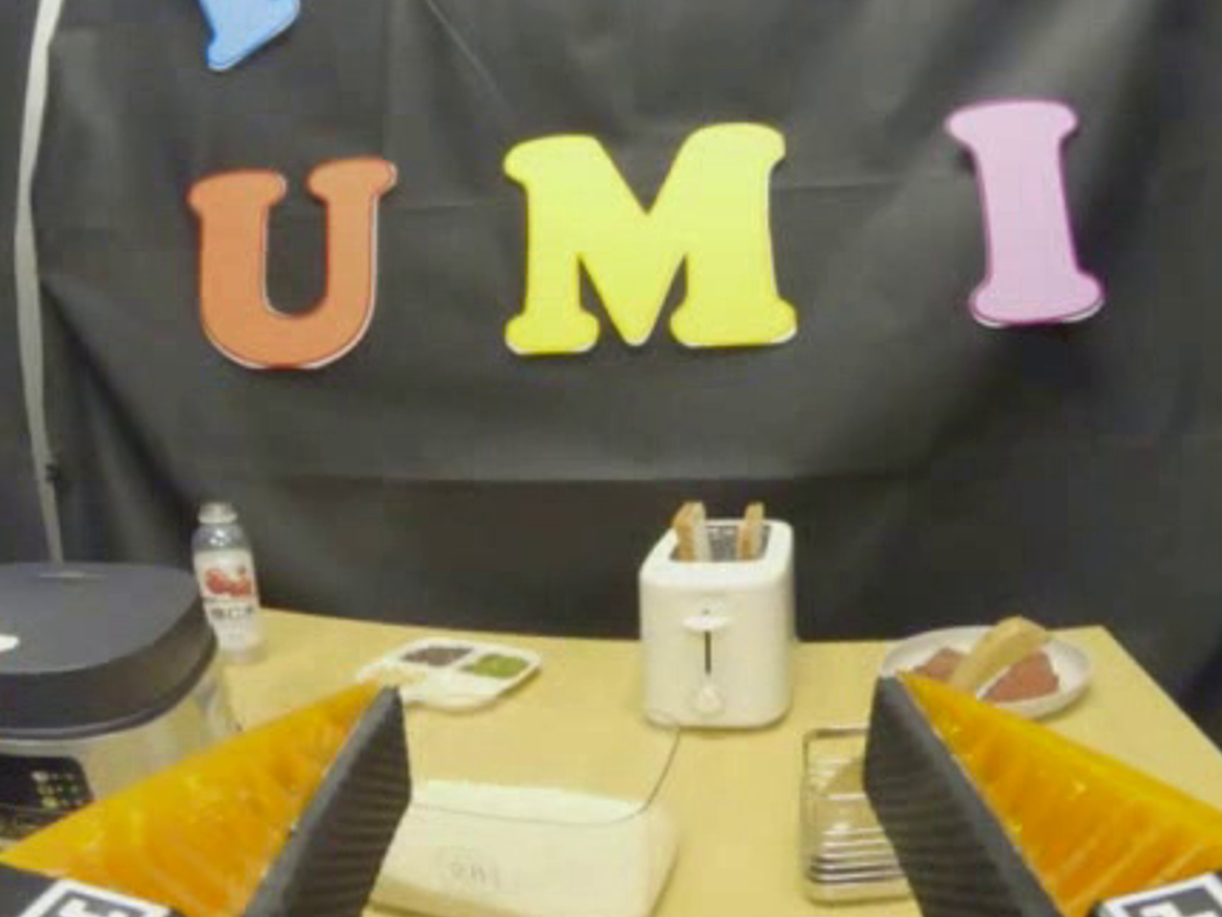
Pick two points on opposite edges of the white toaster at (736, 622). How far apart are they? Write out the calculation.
True size ≈ 13.1 cm
Edge pixels: (640, 622), (792, 622)
Apparent size = 792 − 640 = 152 px
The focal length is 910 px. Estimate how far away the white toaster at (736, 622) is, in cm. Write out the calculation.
Depth = focal length × true size ÷ apparent size = 910 × 13.1 ÷ 152 = 78.4 cm
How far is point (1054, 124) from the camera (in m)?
1.019
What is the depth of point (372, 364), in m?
1.164
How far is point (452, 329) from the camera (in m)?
1.152
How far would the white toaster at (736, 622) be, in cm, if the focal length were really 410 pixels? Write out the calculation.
Depth = focal length × true size ÷ apparent size = 410 × 13.1 ÷ 152 = 35.3 cm
